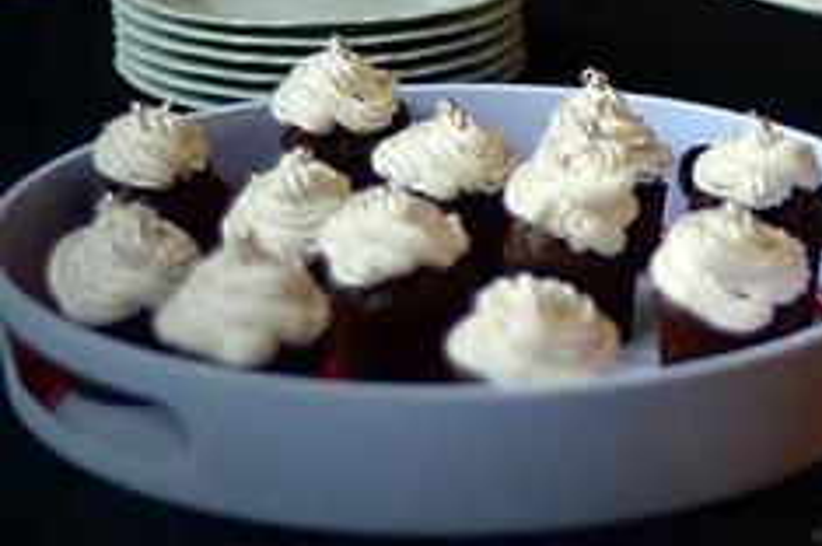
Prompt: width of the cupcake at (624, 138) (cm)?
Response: 4.6 cm

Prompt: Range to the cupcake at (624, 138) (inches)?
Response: 61.0 in

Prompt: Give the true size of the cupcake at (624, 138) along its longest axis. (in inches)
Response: 2.8 in

